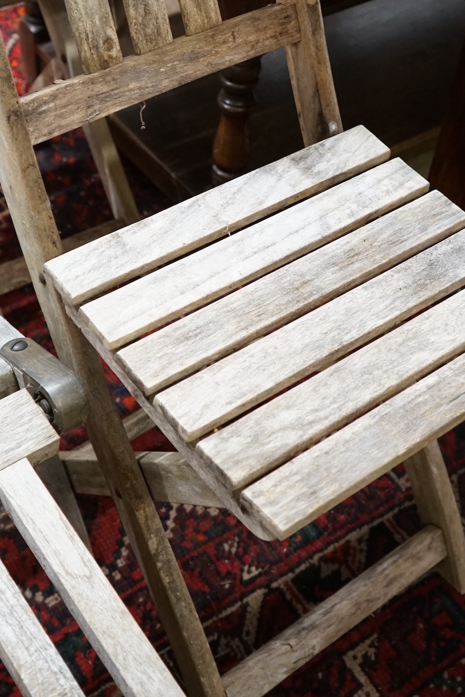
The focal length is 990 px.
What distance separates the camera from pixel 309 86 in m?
1.38

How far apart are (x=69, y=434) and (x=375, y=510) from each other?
56cm

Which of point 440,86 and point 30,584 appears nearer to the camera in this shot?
point 30,584

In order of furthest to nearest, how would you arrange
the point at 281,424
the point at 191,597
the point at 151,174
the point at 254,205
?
the point at 151,174 > the point at 191,597 > the point at 254,205 > the point at 281,424

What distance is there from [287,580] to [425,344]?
68 centimetres

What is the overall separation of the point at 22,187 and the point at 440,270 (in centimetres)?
51

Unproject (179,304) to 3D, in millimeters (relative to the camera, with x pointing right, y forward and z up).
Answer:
(-60, 1118, 51)

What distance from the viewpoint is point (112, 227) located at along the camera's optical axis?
2.03 m

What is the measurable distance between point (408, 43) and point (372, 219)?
4.94 ft

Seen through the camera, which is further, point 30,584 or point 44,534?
point 30,584

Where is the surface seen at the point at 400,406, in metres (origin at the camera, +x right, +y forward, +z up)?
(0.17, 1.05, -0.06)

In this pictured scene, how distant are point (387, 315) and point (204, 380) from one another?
23 cm

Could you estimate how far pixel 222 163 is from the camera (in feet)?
6.30

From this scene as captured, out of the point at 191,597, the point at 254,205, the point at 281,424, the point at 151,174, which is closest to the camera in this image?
the point at 281,424

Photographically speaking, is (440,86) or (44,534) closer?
(44,534)

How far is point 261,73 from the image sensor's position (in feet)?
8.18

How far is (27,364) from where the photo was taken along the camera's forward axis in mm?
1140

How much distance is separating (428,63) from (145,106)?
29.9 inches

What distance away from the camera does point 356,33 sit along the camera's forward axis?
263 centimetres

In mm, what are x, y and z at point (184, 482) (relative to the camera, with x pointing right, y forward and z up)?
(-60, 1263, -166)

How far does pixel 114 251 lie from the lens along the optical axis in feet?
3.85

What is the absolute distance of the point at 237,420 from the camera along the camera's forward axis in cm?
103

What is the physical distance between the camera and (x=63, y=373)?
1142 mm
